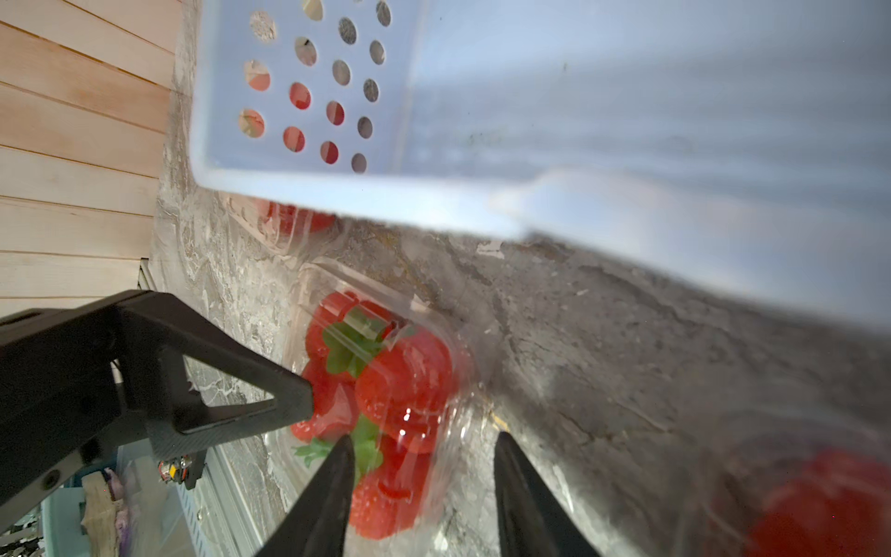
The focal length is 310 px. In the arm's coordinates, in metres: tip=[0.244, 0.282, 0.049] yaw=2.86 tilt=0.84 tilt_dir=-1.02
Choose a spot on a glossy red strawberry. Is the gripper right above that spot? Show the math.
Glossy red strawberry: pixel (332, 422)
Going straight down, the gripper lands at: (489, 416)
Offset right in the picture ≈ -0.048 m
Offset up in the picture ≈ -0.002 m
Picture right, in the arm's axes = (cos(yaw), sin(yaw)) = (cos(2.86), sin(2.86)) = (-0.961, 0.278)
Picture up, in the arm's axes = (-sin(yaw), cos(yaw)) = (-0.278, -0.961)
Move = offset right × picture right + offset up × picture up = -0.048 × (-0.961, 0.278) + (-0.002) × (-0.278, -0.961) = (0.047, -0.011) m
New position = tip + move = (0.244, 0.282) + (0.047, -0.011) = (0.291, 0.271) m
Length of the move = √(0.047² + (-0.011)²) = 0.048 m
Lined up (within 0.02 m)? 0.048 ≥ 0.02, so no
